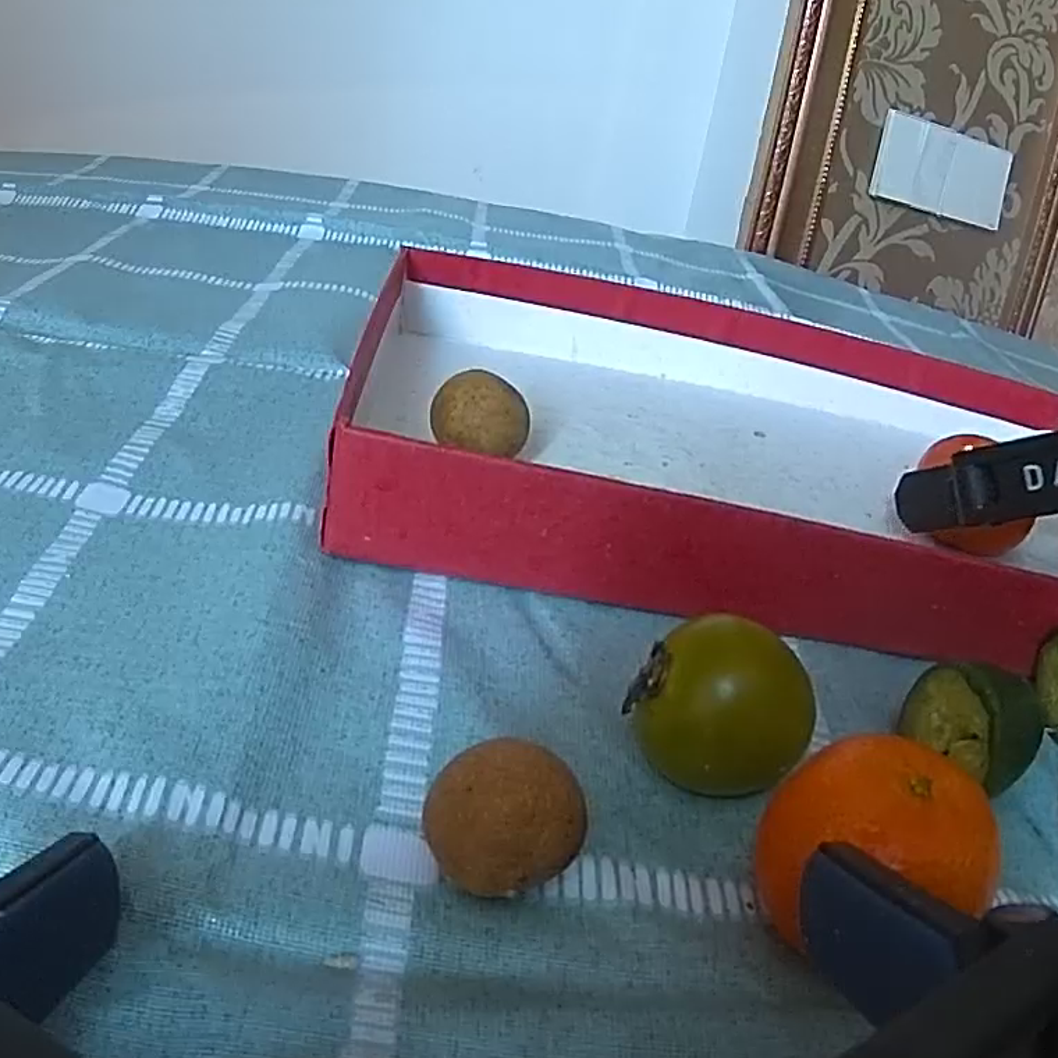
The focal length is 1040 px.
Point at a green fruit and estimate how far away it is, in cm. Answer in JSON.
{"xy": [716, 706], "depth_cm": 18.7}
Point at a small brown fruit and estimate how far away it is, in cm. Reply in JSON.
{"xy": [507, 813], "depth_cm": 16.1}
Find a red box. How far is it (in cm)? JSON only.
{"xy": [709, 455], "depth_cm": 34.3}
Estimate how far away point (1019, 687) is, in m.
0.209
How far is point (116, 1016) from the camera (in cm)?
13.6
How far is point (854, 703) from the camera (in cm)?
23.8
